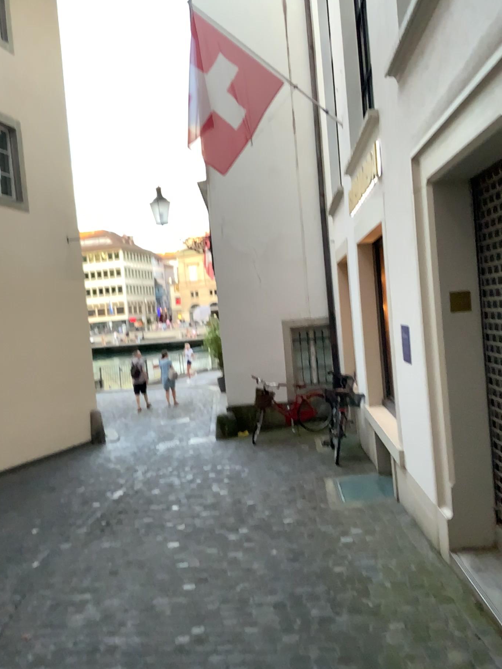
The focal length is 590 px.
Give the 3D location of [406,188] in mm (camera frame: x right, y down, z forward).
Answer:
(982, -920, 3715)

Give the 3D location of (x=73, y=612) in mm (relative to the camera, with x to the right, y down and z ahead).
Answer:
(-1090, 1709, 3638)

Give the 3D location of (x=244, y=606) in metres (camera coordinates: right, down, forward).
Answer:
(-0.04, 1.59, 3.47)

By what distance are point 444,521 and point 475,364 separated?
1.02 meters

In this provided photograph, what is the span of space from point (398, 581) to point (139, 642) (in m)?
1.57

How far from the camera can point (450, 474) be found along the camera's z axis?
3763 mm

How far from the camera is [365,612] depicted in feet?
10.6

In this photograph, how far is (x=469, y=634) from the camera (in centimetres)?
285

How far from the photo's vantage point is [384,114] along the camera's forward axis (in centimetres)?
434

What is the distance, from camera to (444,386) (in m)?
3.76

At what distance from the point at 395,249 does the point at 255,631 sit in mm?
2622

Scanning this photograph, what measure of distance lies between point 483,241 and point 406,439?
59.8 inches

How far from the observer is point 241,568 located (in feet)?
13.2

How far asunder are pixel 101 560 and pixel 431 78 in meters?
3.81

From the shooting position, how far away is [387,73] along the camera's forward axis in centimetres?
397

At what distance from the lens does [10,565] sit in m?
4.31

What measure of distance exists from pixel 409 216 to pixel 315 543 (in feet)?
8.13

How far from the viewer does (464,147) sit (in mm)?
2902
